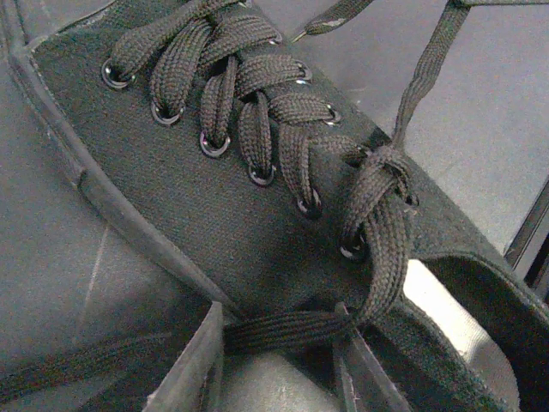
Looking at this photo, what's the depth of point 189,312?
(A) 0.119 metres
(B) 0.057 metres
(A)

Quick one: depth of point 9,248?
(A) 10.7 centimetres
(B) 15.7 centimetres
(A)

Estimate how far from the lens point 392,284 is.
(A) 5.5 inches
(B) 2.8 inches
(B)

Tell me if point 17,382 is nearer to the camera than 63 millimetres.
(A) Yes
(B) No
(B)

